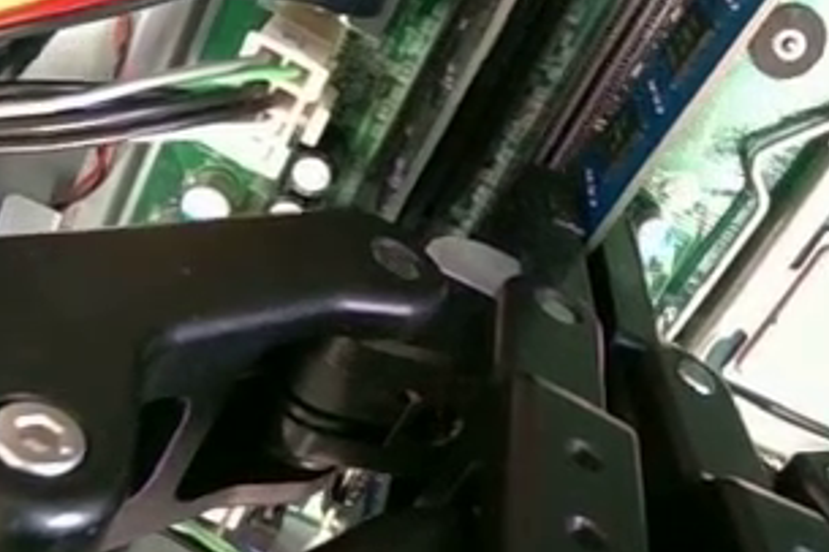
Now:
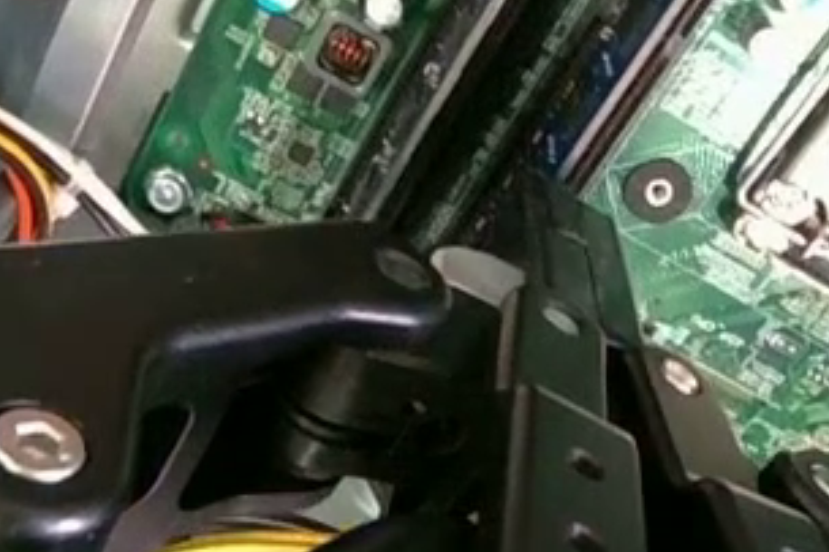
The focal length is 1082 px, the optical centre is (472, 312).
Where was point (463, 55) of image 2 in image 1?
hidden
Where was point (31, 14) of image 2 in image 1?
out of view
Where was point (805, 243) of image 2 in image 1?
hidden
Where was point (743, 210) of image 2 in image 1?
hidden
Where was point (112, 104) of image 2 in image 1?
hidden
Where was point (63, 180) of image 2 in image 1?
out of view
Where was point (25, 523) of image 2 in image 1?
on the gripper
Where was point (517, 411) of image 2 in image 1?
on the gripper
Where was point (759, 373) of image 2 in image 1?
hidden
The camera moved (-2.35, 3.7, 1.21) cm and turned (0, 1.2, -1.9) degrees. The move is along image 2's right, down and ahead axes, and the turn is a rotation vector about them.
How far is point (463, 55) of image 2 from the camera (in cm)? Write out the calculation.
Match in image 1: hidden, so can't triangulate
Depth: about 15.3 cm
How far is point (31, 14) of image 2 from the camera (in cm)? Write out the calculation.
Match in image 1: out of view, so can't triangulate
Depth: about 18.7 cm
